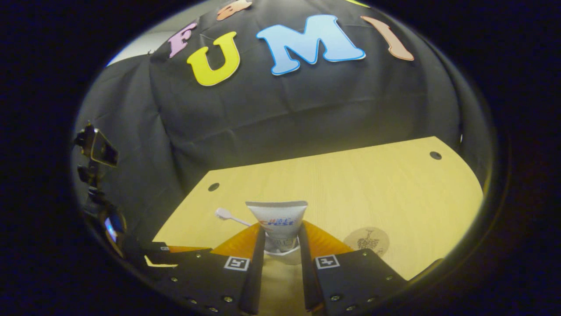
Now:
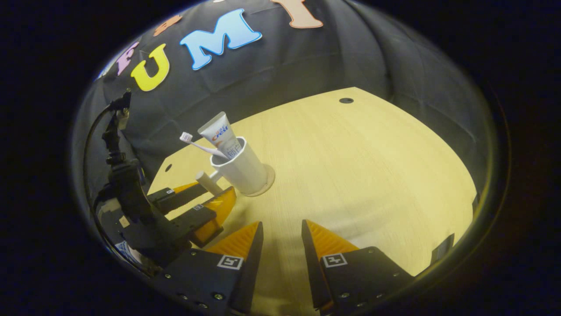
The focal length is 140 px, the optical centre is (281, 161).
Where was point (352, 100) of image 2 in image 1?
[440, 155]
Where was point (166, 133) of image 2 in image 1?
[218, 142]
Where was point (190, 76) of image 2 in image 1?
[266, 81]
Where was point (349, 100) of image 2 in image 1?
[437, 156]
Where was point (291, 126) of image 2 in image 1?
[393, 179]
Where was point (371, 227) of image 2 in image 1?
out of view
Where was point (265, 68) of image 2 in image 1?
[364, 97]
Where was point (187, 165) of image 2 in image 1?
[244, 197]
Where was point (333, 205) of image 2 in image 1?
out of view
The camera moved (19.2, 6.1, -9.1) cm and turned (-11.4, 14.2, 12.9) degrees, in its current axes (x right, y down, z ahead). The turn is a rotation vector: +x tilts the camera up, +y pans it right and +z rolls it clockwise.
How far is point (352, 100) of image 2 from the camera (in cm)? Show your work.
Same point in image 1: (440, 155)
Lens distortion: too large to triangulate
Estimated depth ≈ 45.7 cm
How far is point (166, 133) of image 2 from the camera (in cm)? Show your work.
Same point in image 1: (218, 142)
Lens distortion: too large to triangulate
Estimated depth ≈ 62.3 cm
